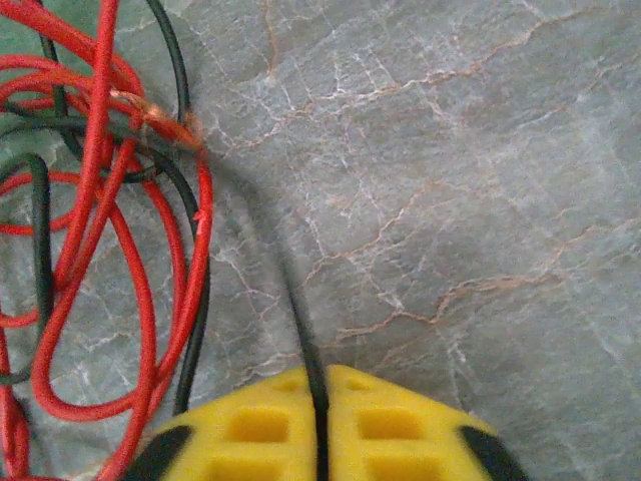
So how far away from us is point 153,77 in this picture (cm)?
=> 12.0
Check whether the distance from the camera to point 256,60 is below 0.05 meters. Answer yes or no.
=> No
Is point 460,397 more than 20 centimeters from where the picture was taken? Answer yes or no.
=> No
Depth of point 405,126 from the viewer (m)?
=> 0.101
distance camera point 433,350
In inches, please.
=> 3.7
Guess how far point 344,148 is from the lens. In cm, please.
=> 10.4
